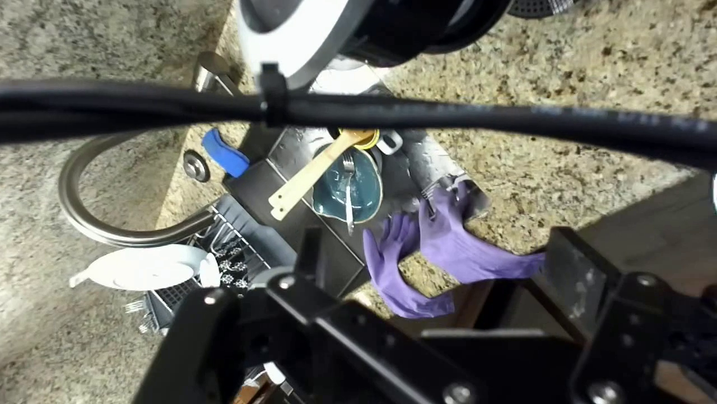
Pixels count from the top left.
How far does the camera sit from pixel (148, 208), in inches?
About 46in.
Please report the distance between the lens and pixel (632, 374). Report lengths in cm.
Looks like 7cm.
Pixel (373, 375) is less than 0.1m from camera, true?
yes
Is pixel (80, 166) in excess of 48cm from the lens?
yes
